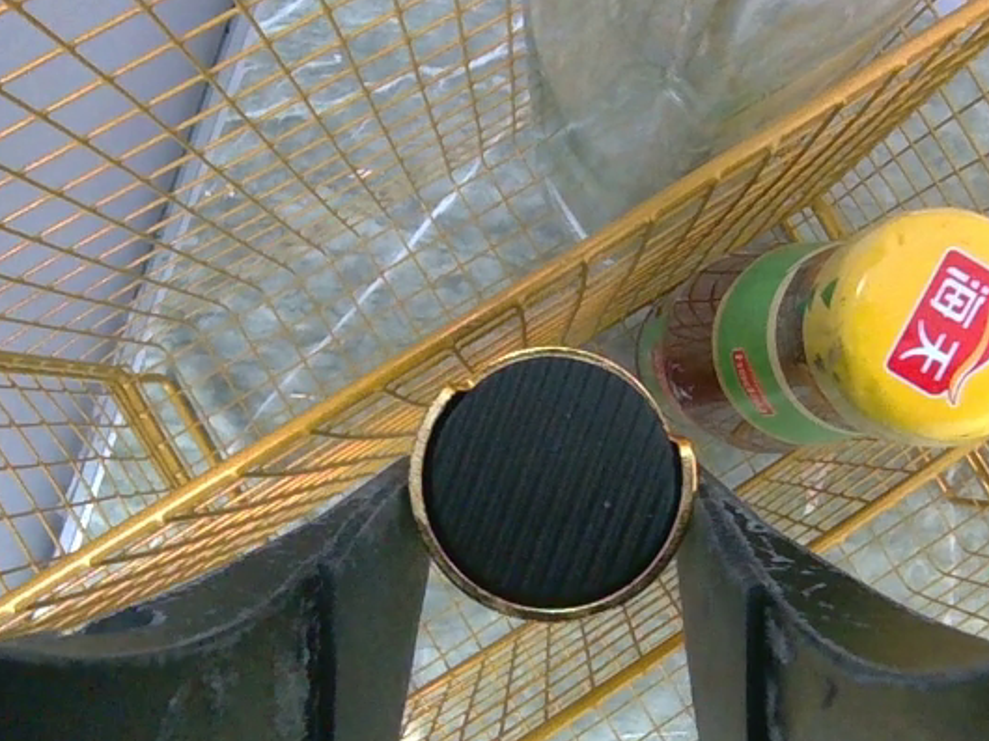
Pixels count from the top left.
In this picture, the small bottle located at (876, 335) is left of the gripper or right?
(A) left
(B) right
B
